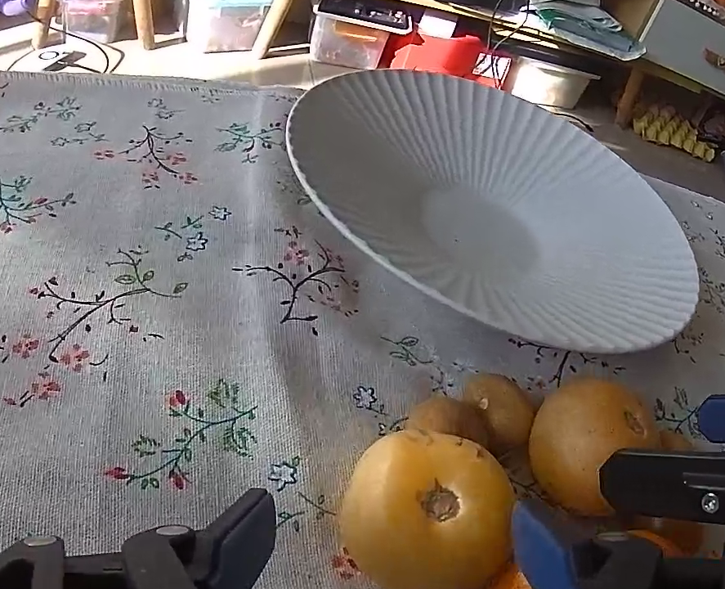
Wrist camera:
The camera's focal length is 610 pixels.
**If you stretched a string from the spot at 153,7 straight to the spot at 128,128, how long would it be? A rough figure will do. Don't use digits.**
Nine hundred twenty-two millimetres.

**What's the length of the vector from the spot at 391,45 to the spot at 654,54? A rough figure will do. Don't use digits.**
Five hundred eighty millimetres.

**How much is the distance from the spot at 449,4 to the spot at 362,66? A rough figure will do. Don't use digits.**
Two hundred twenty millimetres.

